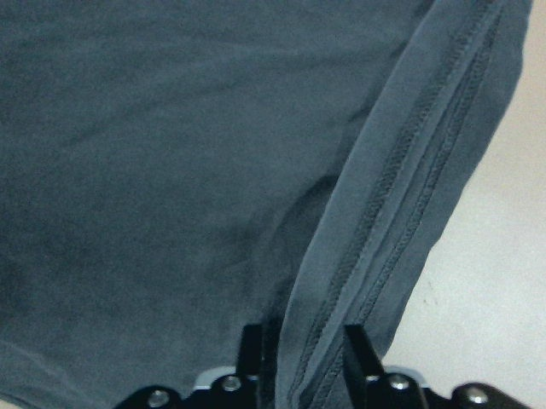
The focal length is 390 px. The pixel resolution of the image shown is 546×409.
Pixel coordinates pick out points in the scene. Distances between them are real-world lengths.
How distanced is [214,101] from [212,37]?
0.034 meters

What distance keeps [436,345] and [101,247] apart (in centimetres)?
17.9

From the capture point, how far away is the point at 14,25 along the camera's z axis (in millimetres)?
201

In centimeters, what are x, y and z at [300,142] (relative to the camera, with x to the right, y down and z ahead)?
(1.5, -3.2, 20.9)

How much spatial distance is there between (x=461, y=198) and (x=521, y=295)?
59mm

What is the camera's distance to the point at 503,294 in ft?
0.658

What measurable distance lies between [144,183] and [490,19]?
0.635 feet

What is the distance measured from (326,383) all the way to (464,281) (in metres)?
0.087

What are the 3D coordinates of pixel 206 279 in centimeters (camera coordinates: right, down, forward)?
(-3.5, 4.1, 21.0)

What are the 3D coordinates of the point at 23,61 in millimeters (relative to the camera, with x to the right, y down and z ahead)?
(-129, -73, 203)

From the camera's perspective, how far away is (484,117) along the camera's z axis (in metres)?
0.202

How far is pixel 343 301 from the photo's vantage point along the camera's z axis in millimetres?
182

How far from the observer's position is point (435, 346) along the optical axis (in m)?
0.197

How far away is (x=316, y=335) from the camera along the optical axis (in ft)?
0.592

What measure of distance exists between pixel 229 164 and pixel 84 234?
85 millimetres

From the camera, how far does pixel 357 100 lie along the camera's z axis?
8.24 inches

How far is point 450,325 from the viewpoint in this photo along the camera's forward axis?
0.198 m

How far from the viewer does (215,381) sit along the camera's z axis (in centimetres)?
11.3
